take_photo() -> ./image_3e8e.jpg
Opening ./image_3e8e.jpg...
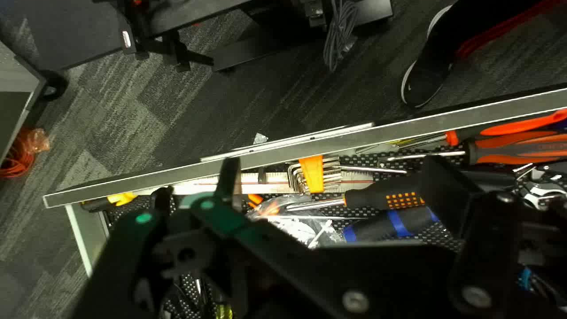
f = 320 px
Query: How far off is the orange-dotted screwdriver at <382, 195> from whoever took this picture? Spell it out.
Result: Sixteen inches.
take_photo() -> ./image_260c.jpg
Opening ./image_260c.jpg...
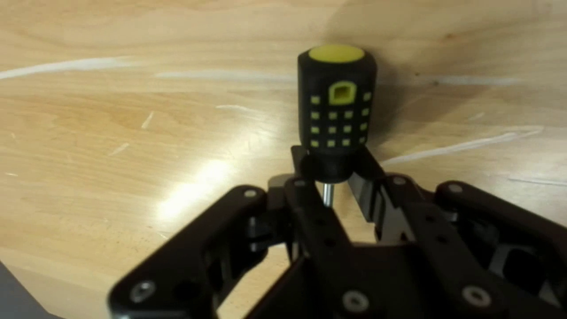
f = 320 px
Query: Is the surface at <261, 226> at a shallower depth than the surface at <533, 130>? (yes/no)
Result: Yes.
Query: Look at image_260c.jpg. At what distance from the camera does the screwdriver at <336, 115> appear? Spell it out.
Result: Five inches.
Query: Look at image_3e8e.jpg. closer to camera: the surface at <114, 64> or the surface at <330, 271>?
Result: The surface at <330, 271>.
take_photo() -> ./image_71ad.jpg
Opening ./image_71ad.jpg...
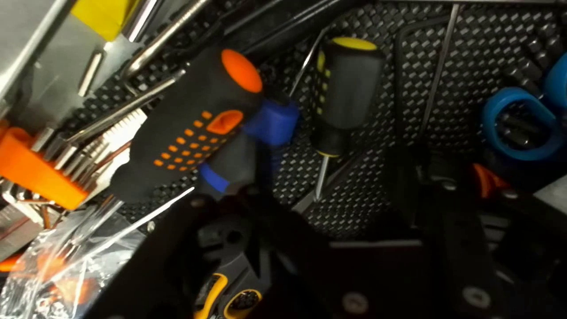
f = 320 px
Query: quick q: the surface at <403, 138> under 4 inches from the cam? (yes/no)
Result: No.
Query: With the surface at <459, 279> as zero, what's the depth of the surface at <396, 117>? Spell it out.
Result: Six inches.
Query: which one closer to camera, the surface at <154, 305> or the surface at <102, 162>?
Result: The surface at <154, 305>.
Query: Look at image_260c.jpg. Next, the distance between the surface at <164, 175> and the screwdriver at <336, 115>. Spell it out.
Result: Six inches.
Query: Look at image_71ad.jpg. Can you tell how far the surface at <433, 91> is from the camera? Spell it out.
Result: Eight inches.
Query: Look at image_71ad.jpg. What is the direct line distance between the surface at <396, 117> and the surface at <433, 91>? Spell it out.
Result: One inch.
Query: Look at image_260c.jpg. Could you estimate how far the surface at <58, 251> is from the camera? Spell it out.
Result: Fifteen inches.
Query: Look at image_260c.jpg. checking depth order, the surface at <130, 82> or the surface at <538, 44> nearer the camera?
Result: The surface at <538, 44>.
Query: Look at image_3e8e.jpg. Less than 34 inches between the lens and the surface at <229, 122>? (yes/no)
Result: No.
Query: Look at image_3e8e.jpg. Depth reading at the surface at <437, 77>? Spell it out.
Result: Thirty-six inches.
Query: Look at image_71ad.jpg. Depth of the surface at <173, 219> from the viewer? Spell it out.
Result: Four inches.
